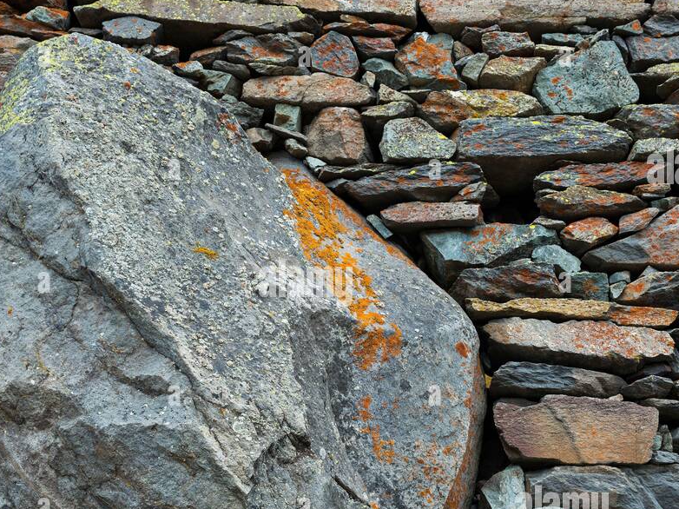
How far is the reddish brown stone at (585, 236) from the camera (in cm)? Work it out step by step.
Endpoints: (563, 247), (613, 222)
Physical span ≈ 30.7 cm
Span in the image = √((613 − 563)² + (247 − 222)²) = 56 px
Focal length ≈ 1010 px
Distance from the camera = focal length × physical span / span in the image = 1010 × 30.7 / 56 = 553.7 cm
